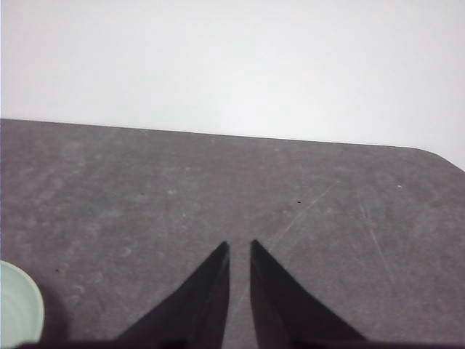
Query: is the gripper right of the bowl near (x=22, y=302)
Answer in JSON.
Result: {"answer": true}
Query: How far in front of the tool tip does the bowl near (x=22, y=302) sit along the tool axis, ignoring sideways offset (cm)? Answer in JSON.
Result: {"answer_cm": 10.3}
